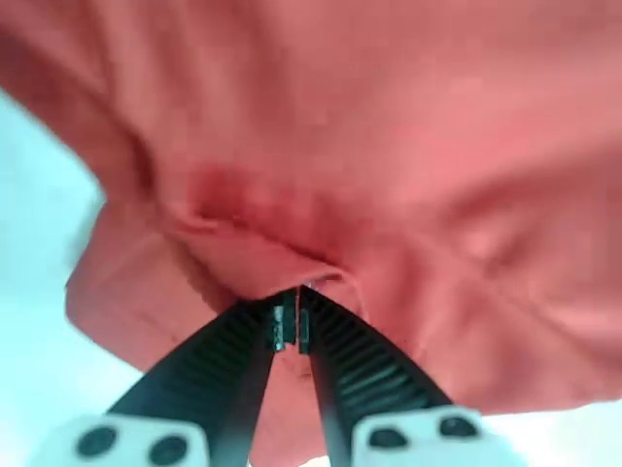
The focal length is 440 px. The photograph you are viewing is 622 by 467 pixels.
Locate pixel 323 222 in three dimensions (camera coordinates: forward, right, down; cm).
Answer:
(12.4, 0.1, -0.3)

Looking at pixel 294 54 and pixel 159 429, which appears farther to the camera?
pixel 294 54

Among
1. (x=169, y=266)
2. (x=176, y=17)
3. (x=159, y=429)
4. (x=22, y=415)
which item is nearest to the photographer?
(x=159, y=429)

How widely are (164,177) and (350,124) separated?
0.05 meters

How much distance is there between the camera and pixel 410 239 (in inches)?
4.98

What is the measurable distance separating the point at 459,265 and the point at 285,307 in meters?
0.05

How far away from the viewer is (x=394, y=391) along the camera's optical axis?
0.286ft

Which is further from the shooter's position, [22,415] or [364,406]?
[22,415]

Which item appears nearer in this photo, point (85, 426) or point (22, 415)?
point (85, 426)

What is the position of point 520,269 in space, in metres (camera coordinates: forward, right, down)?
(0.131, 0.059, 0.011)

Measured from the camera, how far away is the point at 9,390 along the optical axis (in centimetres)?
15.5

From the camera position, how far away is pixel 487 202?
0.12 meters

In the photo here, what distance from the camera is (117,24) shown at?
10.1cm

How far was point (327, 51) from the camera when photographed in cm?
10.3

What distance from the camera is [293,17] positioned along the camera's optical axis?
3.89 inches

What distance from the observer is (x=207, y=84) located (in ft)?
0.36

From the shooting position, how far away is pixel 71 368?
149 millimetres

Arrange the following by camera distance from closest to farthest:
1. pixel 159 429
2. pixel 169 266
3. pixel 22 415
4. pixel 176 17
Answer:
pixel 159 429 → pixel 176 17 → pixel 169 266 → pixel 22 415

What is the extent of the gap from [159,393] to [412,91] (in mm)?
88

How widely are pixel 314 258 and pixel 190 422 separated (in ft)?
0.20

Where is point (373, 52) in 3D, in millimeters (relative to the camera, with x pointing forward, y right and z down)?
(104, 13, -43)
